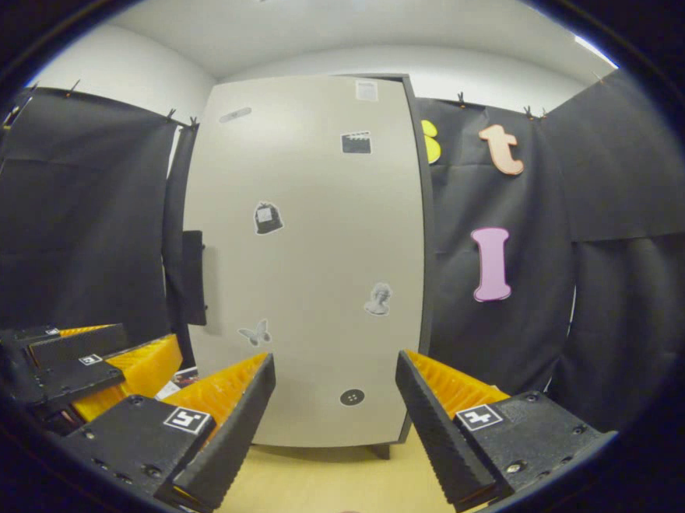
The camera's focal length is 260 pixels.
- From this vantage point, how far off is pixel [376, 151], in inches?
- Its depth is about 14.0 in.
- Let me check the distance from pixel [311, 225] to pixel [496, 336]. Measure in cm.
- Straight line: 88.2 cm.
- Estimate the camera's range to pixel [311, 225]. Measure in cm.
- I'd estimate 34.3 cm.
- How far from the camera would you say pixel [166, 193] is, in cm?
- 95.2 cm, roughly.
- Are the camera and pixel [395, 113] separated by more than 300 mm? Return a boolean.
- True
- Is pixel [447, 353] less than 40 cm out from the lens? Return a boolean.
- False
